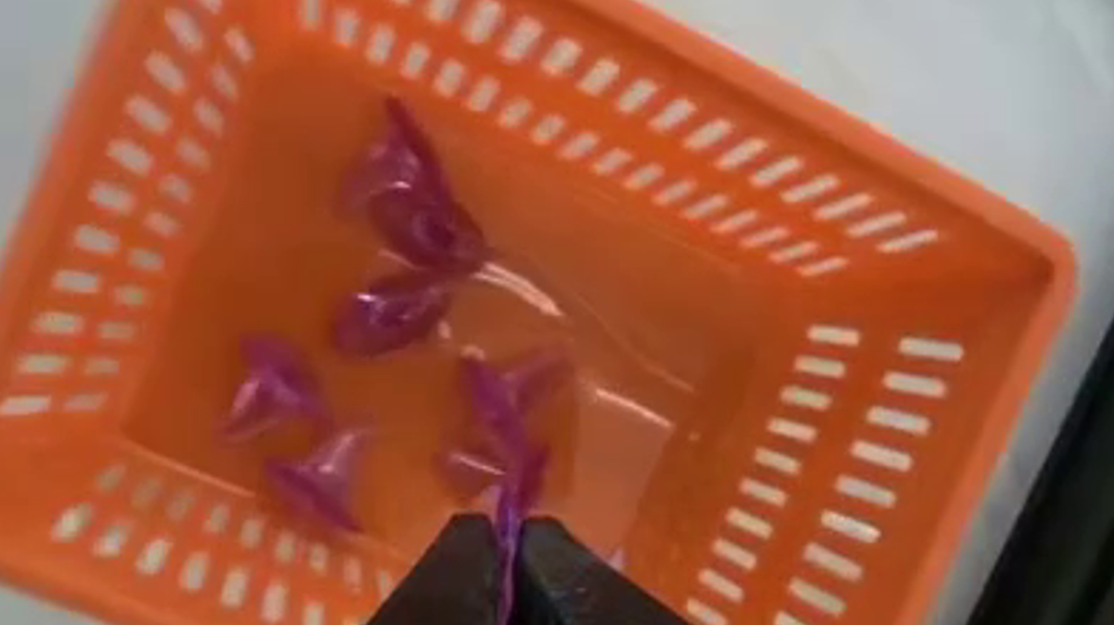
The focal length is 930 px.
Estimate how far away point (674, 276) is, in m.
0.194
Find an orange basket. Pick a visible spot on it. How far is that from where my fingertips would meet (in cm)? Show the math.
Where the fingertips would meet: at (524, 571), depth ≈ 10.9 cm
Orange basket: at (799, 299), depth ≈ 19.4 cm
Ahead = object depth − fingertip depth = 19.4 − 10.9 = 8.5 cm
Right of the fingertips ≈ 6.7 cm
Down from the fingertips ≈ -4.3 cm
Total distance = √(ahead² + right² + down²) = √(8.5² + 6.7² + (-4.3)²) = 11.6 cm
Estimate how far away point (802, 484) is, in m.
0.181
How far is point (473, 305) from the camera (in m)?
0.188
